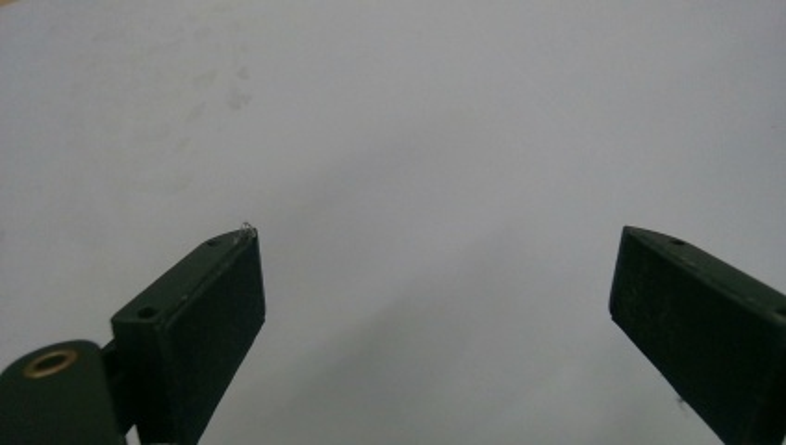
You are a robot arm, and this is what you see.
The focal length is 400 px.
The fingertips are 0.038 metres off the work surface.
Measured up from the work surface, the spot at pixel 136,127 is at 0.000 metres.
